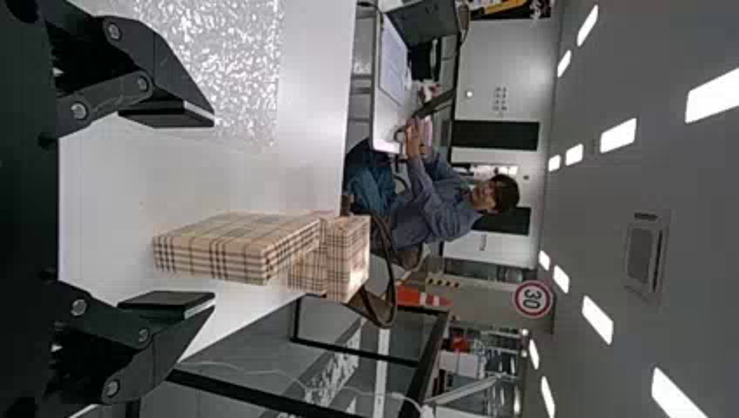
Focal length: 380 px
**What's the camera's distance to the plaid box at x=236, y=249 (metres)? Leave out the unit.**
0.29

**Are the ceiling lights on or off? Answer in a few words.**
They are on

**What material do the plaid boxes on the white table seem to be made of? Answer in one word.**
Cardboard

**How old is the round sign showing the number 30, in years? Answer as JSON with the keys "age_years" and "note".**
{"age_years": null, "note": "The sign's age can't be told from the photo."}

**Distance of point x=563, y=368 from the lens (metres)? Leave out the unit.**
6.34

